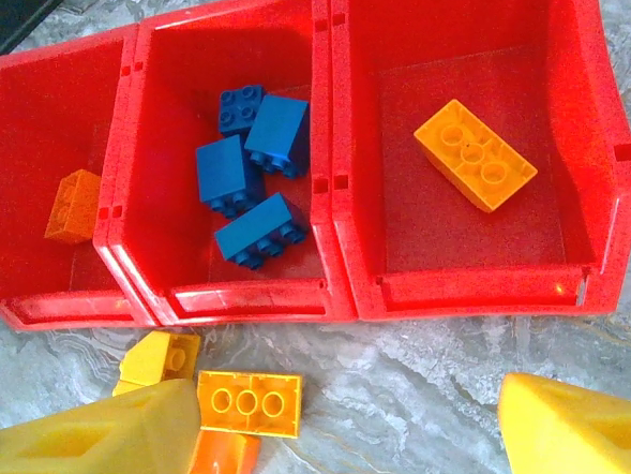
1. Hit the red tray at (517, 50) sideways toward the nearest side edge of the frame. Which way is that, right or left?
right
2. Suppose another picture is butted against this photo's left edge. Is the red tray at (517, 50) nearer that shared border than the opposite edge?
no
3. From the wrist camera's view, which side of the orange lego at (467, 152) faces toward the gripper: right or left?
left
